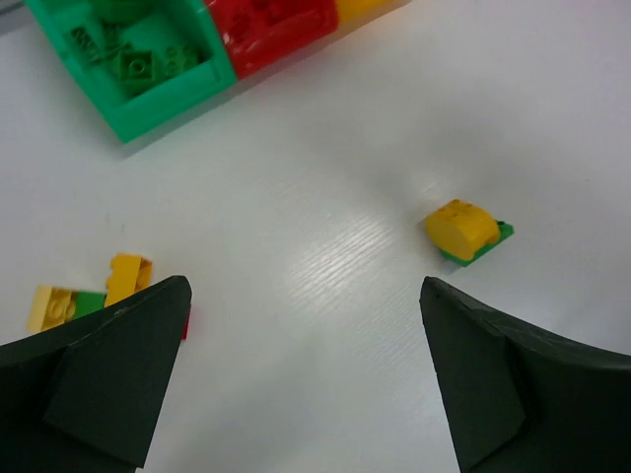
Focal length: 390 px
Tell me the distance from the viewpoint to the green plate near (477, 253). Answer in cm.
Approx. 34.1 cm.

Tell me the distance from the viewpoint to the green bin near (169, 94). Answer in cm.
Approx. 33.7 cm.

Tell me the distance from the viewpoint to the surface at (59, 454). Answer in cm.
Approx. 7.8 cm.

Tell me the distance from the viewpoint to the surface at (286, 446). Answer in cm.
Approx. 32.5 cm.

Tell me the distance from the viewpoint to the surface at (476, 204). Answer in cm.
Approx. 39.3 cm.

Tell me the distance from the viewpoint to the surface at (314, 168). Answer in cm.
Approx. 38.1 cm.

